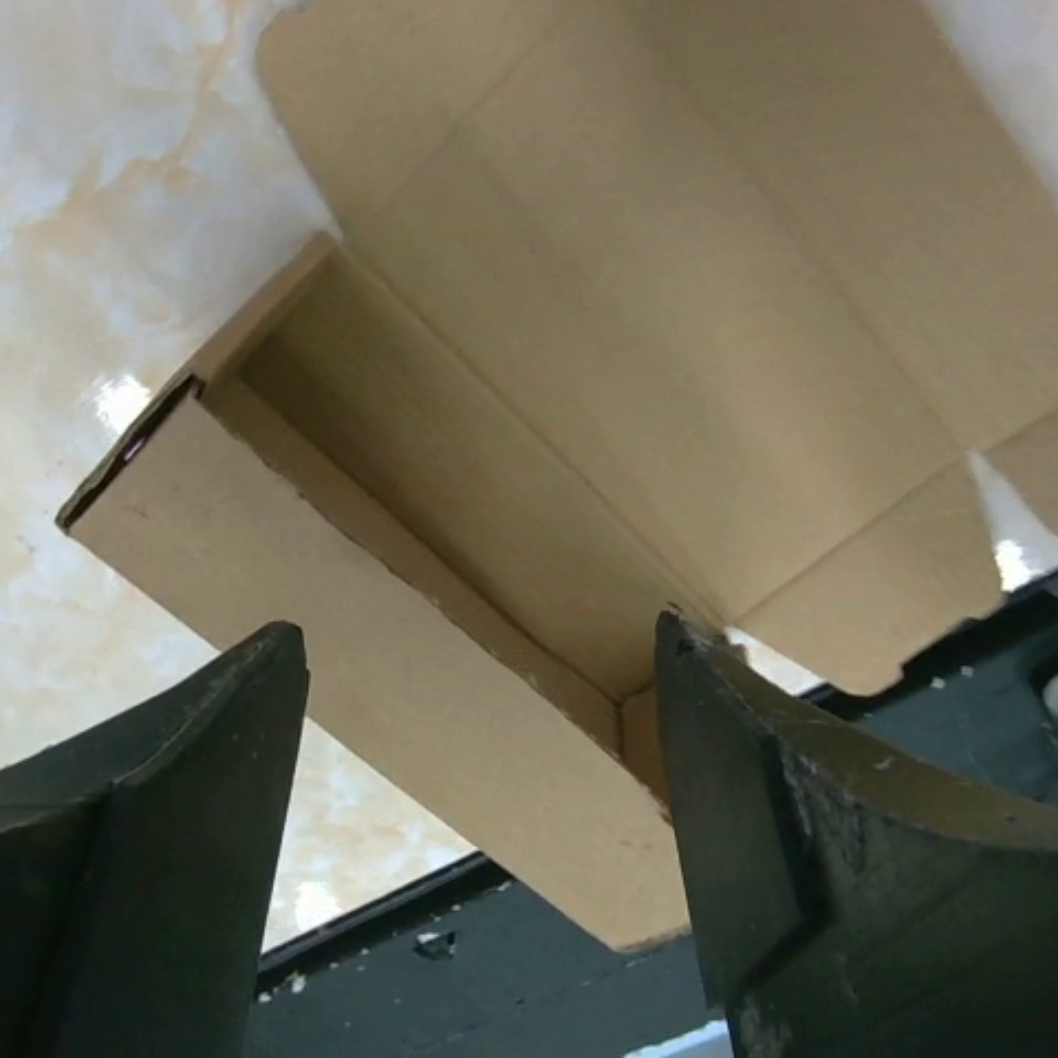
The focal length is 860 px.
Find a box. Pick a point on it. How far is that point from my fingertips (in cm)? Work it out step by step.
Where the fingertips would meet: pixel (475, 641), depth ≈ 14.9 cm
Box: pixel (686, 314), depth ≈ 24.2 cm
Forward = object depth − fingertip depth = 24.2 − 14.9 = 9.3 cm
Right of the fingertips ≈ 6.0 cm
Down from the fingertips ≈ -8.0 cm
Total distance = √(forward² + right² + down²) = √(9.3² + 6.0² + (-8.0)²) = 13.7 cm
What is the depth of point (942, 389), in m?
0.250
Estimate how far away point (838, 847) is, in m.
0.071
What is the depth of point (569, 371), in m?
0.250
